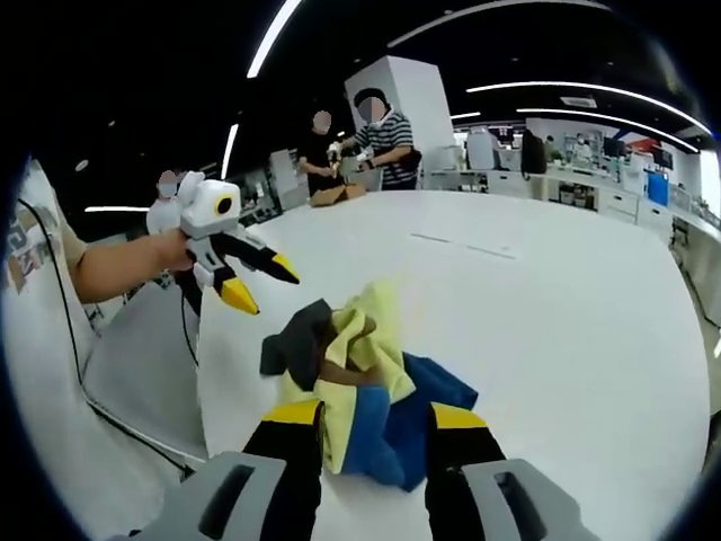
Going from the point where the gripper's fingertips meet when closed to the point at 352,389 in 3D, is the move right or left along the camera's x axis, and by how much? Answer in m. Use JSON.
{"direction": "left", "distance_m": 0.023}

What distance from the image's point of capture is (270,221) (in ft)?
4.915

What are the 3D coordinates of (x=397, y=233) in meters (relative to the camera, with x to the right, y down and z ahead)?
(0.079, -0.153, 0.640)

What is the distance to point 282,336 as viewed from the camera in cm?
25.7

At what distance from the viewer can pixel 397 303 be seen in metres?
0.360

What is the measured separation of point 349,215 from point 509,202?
65.8 cm

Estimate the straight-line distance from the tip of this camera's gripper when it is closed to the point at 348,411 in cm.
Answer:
4.3

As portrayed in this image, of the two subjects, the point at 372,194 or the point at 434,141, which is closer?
the point at 372,194

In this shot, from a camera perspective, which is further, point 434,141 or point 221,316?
point 434,141

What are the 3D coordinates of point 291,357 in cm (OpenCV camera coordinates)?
(-7.7, 6.8, 22.5)

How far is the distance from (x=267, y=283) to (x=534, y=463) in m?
0.592

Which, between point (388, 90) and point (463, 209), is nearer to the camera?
point (463, 209)

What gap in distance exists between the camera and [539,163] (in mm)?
1590

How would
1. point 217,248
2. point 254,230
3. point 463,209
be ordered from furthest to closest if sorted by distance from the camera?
point 254,230
point 463,209
point 217,248

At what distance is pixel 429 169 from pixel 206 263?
3045 mm

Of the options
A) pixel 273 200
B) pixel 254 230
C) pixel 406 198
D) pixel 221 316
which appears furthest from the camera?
pixel 273 200

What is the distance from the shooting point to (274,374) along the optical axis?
0.276m

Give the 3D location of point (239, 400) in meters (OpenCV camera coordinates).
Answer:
(-0.161, 0.138, 0.244)

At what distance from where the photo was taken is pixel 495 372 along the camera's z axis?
0.687 ft

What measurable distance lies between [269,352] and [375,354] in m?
0.180

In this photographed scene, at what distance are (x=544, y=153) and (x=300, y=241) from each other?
2367mm

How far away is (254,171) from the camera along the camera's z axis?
448.9cm

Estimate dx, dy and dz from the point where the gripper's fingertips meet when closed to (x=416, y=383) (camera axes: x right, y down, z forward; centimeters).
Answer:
(3.4, 3.4, 8.5)

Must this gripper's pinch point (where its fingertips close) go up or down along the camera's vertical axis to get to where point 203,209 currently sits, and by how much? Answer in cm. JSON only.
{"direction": "up", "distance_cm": 15.1}

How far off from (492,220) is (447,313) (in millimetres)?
447

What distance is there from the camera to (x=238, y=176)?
172.87 inches

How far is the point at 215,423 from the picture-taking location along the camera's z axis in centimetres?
21.6
